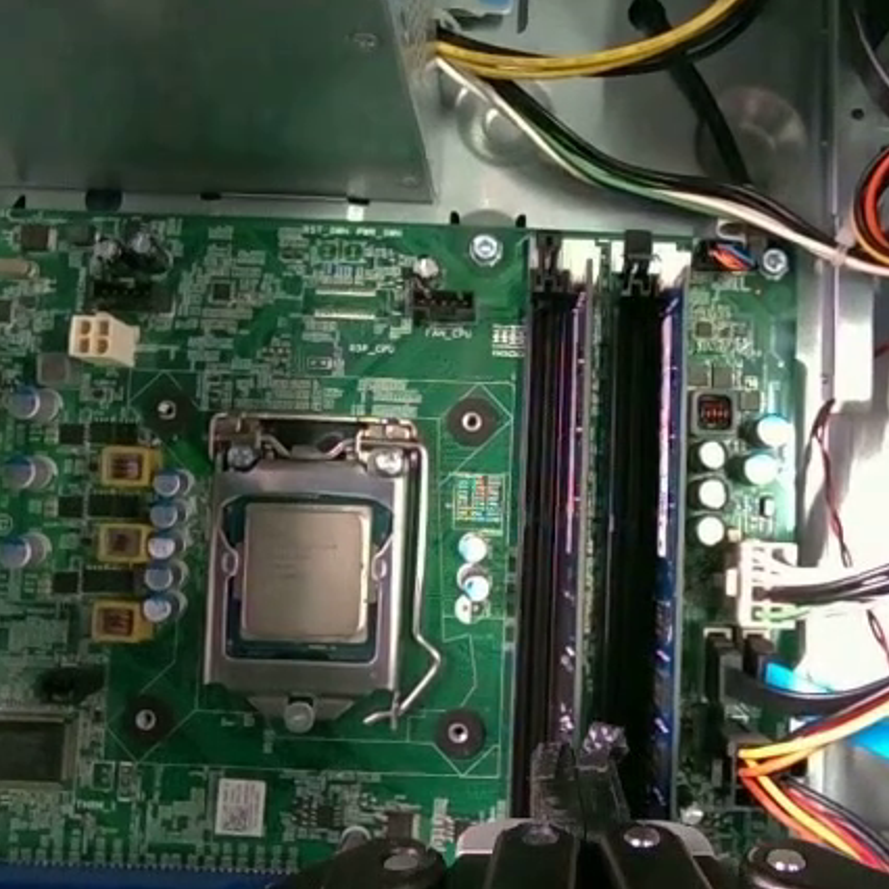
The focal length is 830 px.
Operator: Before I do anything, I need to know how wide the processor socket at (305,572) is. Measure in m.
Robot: About 0.029 m
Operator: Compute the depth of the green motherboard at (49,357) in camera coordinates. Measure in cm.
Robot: About 19.8 cm
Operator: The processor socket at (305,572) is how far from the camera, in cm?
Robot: About 19.5 cm
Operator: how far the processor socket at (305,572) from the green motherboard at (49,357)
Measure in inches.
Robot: About 3.2 in
